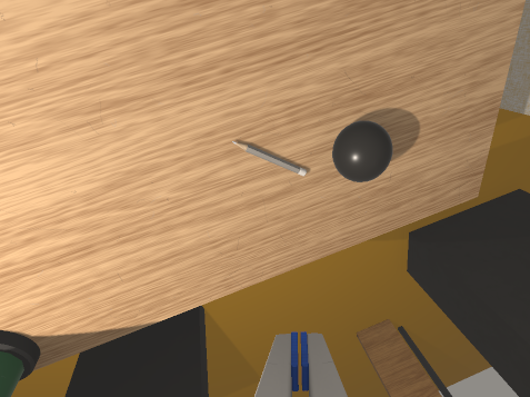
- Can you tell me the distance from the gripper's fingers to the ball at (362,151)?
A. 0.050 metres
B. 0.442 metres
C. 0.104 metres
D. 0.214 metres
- D.
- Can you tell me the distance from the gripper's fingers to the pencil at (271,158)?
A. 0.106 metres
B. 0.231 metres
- B.
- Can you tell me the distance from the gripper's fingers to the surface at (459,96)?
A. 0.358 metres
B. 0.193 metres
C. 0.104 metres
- A.
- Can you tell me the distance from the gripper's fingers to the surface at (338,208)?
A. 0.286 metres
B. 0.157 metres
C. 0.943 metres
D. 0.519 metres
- A.
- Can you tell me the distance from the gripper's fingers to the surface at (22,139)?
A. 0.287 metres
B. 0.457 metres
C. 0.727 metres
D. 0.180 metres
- A.
